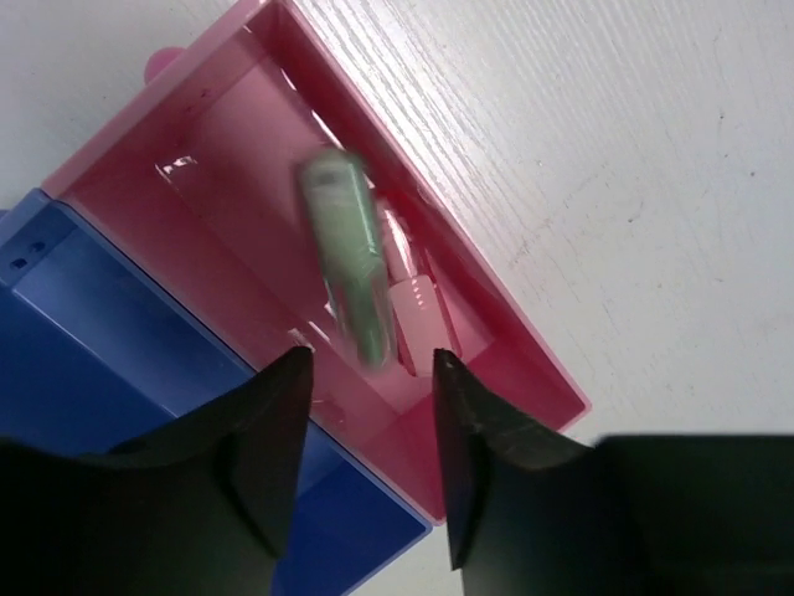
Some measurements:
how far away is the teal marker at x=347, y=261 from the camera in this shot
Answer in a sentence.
The distance from the camera to the teal marker at x=347, y=261 is 18.3 cm.
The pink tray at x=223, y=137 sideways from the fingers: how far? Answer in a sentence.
To be in line with the pink tray at x=223, y=137, the fingertips should slide 5.8 cm left.
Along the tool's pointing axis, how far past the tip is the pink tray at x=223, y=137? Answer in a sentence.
In the pointing direction, the distance still to close between the jaws and the pink tray at x=223, y=137 is 8.4 cm.
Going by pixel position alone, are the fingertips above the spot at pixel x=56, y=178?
No.
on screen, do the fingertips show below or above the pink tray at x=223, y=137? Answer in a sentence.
The fingertips appear below the pink tray at x=223, y=137 in the image.
